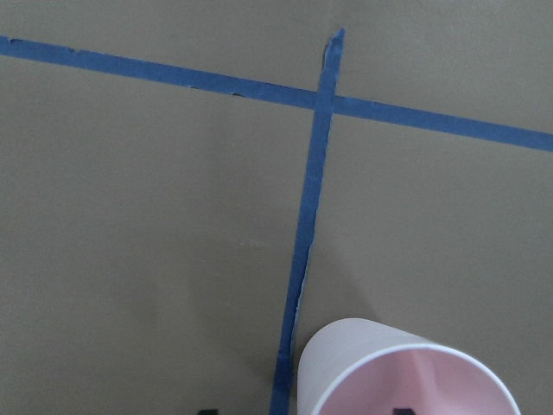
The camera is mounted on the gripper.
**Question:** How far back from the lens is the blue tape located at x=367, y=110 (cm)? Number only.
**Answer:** 22.1

